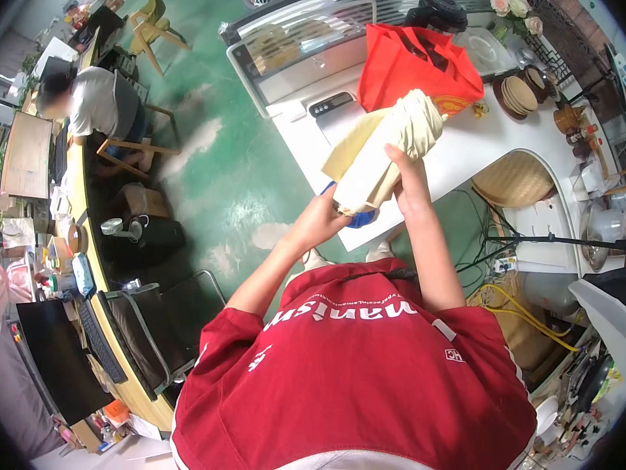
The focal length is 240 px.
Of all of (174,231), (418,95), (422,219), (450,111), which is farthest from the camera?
(174,231)

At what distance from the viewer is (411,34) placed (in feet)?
1.270

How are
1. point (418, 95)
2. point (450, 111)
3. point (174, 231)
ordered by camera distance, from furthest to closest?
point (174, 231)
point (450, 111)
point (418, 95)

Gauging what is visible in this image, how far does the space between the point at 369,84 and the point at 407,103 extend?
308mm

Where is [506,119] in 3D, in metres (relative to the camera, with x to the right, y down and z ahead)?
(0.676, -0.384, 0.558)

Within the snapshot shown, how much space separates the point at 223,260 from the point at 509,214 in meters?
1.696

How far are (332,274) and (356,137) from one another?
0.272m

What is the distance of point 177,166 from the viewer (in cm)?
138.3

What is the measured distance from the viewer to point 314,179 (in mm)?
606

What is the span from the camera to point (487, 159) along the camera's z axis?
594 millimetres

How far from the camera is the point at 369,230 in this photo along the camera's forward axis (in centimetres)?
62.7

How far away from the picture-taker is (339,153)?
33.6 cm

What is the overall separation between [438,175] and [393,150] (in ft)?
1.288

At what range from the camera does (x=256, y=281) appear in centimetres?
36.8

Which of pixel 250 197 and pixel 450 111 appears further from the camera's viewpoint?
pixel 250 197

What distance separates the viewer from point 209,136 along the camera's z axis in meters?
1.360

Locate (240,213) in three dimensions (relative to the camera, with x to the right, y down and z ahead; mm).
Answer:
(-422, -121, 1355)

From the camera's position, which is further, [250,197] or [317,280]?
[250,197]

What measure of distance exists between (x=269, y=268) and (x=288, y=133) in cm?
41.7

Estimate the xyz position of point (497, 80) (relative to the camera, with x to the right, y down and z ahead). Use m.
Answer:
(0.658, -0.526, 0.518)

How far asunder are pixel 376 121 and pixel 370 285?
0.265m

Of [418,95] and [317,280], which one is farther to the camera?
[317,280]

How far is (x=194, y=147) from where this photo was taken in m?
1.363
